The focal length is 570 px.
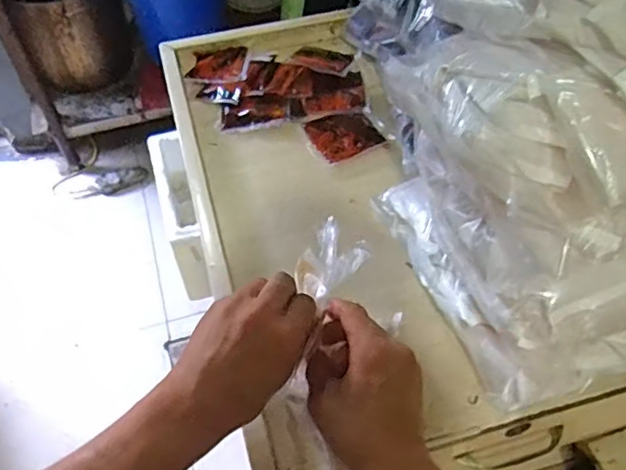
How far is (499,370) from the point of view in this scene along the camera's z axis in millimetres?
475

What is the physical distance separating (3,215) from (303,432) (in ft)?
6.460

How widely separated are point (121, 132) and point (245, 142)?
156.1 cm

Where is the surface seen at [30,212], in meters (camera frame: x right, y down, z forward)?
(-1.042, -0.082, 2.057)

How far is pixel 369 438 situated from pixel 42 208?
6.553ft

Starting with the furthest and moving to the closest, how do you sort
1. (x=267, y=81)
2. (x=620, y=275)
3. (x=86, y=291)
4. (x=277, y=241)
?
(x=86, y=291)
(x=267, y=81)
(x=277, y=241)
(x=620, y=275)

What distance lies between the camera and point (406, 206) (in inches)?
23.63

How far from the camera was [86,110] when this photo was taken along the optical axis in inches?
77.54

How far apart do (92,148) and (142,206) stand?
1.244 feet

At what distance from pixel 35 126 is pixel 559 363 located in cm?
199.1

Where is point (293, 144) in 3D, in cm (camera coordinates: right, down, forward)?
(-2.5, -11.2, 70.1)

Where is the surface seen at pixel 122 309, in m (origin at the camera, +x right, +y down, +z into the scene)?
(-0.597, 0.233, 1.757)

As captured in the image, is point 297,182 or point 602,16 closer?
point 602,16

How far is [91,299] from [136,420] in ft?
5.125

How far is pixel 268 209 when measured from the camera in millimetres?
639

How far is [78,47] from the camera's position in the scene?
187.0 cm

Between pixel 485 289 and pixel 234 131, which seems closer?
pixel 485 289

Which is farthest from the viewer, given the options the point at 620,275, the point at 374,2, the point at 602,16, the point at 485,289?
the point at 374,2

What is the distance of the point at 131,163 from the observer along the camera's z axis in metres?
2.159

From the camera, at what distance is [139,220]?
1.938 m

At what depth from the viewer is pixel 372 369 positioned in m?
0.378

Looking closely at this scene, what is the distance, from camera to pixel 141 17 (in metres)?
1.894

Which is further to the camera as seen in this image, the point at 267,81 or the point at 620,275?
the point at 267,81
